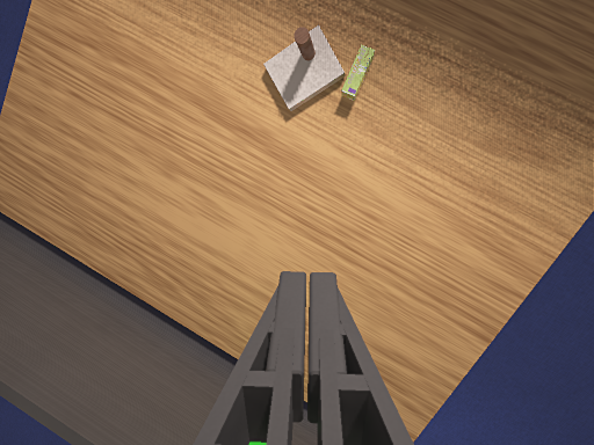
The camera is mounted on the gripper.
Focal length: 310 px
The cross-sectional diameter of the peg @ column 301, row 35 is 0.019 metres.
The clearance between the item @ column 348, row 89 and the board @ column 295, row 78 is 0.007 metres.
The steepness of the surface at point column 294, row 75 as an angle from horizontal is 0 deg.
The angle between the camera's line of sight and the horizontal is 76 deg.
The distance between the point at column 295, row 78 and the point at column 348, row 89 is 0.081 metres.
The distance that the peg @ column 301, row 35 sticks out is 0.060 metres.
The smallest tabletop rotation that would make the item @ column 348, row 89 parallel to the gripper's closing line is 67 deg.
